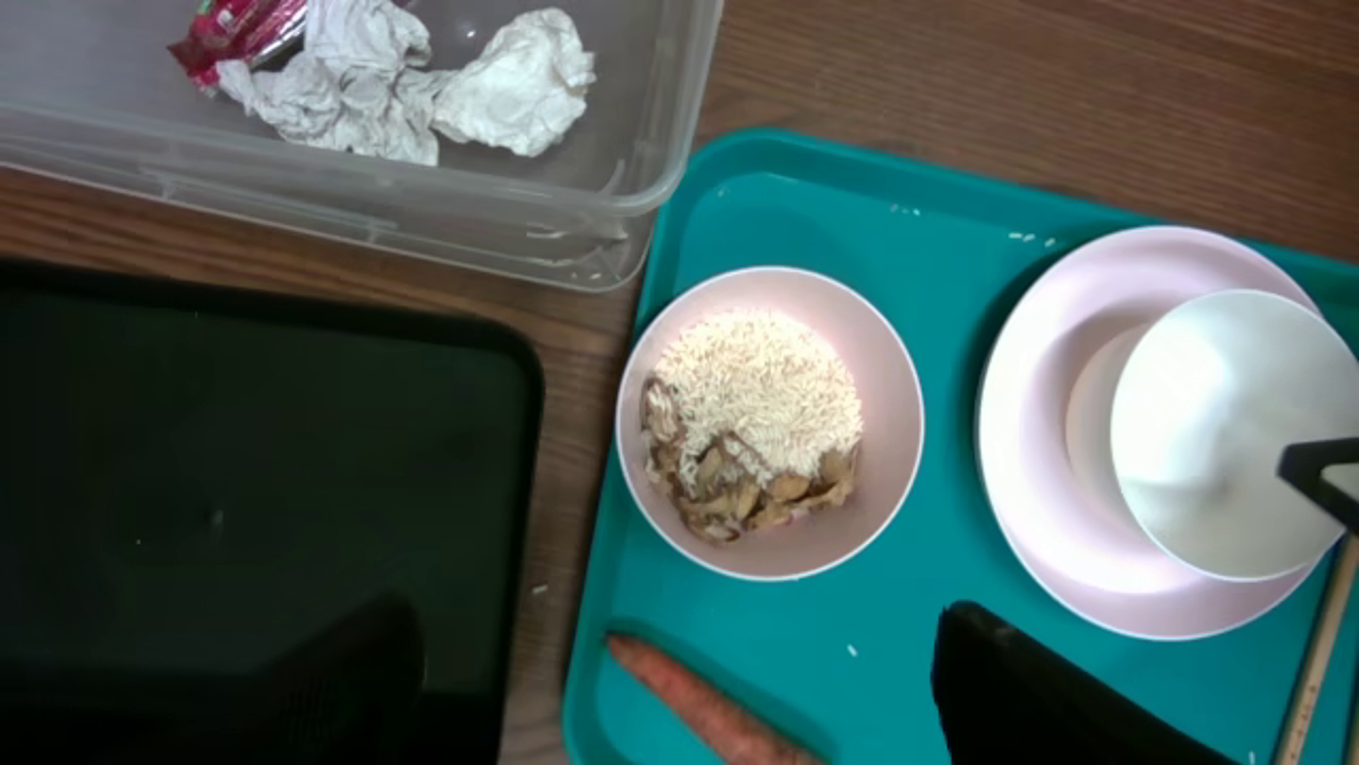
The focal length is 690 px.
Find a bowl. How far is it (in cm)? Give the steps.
Pixel: (803, 549)
Edges: (769, 268), (769, 581)
Span in the image = 581 - 268 = 313 px
Real span ≈ 12.1 cm
Depth = focal length × real span / span in the image = 690 × 12.1 / 313 = 26.7 cm
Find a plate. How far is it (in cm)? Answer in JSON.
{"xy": [1143, 268], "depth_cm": 32.5}
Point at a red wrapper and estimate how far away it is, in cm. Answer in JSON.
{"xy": [238, 32], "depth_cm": 25.1}
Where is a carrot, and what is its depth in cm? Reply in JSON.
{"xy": [701, 710], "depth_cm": 28.7}
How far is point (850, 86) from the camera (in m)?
0.323
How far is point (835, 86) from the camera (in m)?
0.322
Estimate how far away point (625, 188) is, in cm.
29.9
